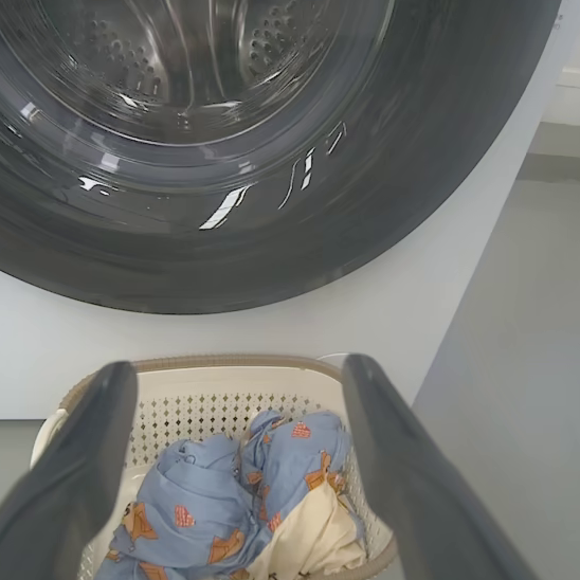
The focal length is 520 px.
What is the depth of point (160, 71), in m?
0.395
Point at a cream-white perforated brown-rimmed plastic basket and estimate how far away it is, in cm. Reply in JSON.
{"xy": [200, 393], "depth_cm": 52.6}
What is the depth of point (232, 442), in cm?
48.3
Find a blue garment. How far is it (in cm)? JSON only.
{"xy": [192, 536], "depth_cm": 44.0}
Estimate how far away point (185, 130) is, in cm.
41.6
